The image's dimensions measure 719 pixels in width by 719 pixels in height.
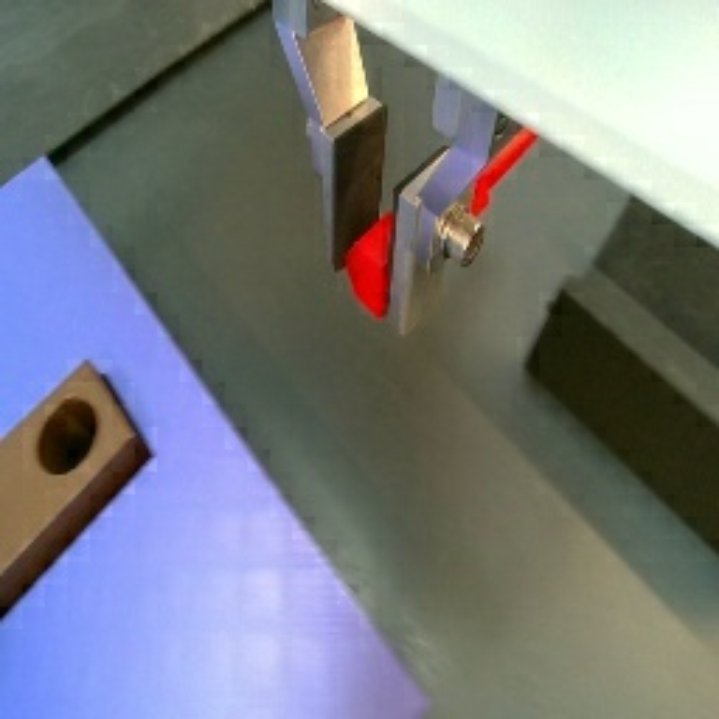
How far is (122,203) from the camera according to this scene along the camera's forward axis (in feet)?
0.86

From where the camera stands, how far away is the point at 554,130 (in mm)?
71

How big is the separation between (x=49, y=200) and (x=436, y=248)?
0.17m

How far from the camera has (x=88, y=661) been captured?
4.82 inches

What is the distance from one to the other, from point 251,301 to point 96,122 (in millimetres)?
161

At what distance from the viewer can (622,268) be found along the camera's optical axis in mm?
217

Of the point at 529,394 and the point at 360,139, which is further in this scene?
the point at 529,394

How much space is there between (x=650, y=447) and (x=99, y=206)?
0.30m

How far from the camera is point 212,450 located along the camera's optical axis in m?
0.14

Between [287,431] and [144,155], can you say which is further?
[144,155]

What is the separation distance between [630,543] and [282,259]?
192 mm

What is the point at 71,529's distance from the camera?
0.441ft

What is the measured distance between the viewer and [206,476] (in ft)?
0.46

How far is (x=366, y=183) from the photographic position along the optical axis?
144mm

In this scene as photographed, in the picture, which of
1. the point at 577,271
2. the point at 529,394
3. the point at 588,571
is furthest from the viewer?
the point at 577,271

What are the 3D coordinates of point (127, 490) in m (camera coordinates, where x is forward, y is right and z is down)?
(0.140, -0.072, 0.031)

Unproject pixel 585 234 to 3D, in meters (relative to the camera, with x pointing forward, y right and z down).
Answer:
(0.241, 0.130, -0.053)

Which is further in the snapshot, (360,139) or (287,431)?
(287,431)

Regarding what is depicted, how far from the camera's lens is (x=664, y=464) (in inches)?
6.89

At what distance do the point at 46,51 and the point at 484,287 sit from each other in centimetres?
27.9

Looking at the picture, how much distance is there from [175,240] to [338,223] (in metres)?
0.14

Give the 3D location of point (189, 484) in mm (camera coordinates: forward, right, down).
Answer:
(140, -52, 29)

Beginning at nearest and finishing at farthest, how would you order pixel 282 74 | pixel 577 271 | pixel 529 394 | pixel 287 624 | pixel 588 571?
pixel 287 624 → pixel 588 571 → pixel 529 394 → pixel 577 271 → pixel 282 74
